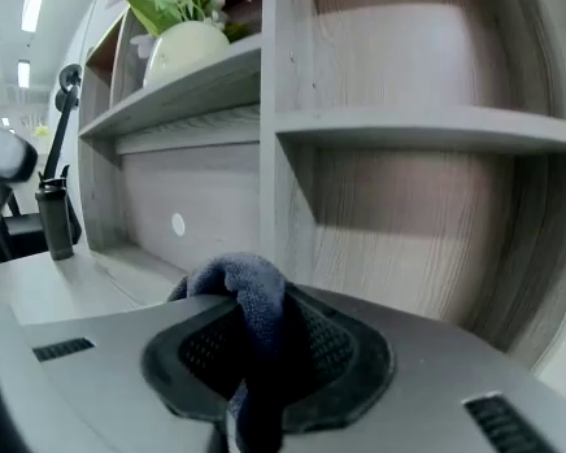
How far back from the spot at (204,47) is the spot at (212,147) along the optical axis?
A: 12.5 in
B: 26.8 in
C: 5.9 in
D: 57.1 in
C: 5.9 in

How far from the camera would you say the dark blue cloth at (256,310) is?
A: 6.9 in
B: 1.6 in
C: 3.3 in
C: 3.3 in

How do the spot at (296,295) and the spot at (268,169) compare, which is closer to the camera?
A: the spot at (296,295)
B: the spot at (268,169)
A: the spot at (296,295)

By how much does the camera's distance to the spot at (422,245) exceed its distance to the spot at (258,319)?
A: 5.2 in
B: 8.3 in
A: 5.2 in

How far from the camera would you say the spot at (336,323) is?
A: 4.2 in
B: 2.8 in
B: 2.8 in

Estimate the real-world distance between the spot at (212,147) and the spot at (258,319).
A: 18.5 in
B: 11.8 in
B: 11.8 in

